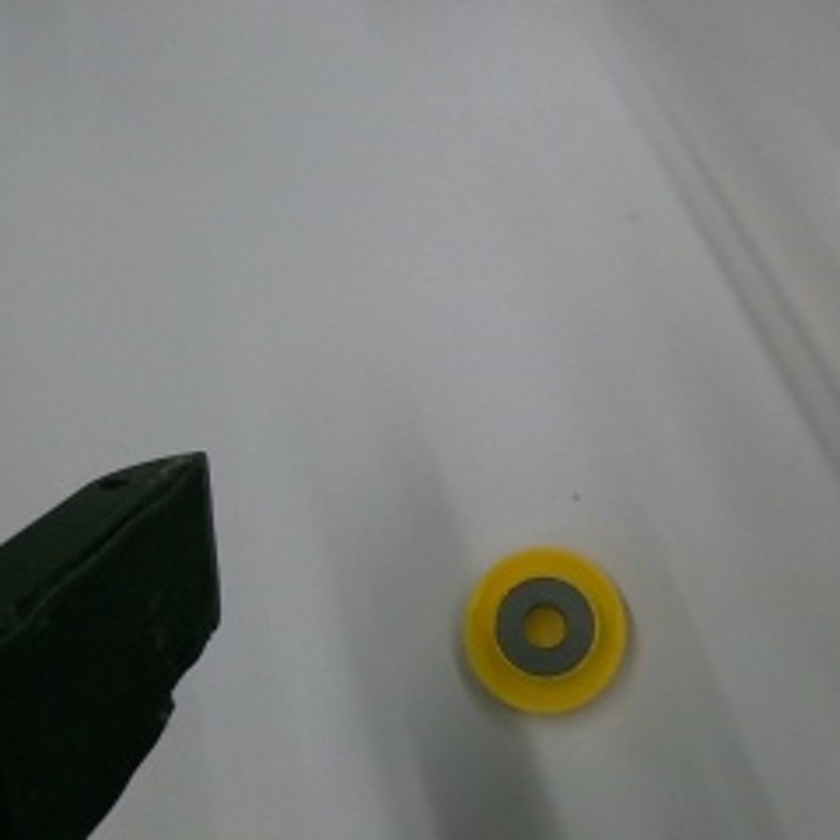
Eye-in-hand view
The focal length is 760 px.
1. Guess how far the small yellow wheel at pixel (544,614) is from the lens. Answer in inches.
5.7 in
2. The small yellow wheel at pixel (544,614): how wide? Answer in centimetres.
3.0 cm
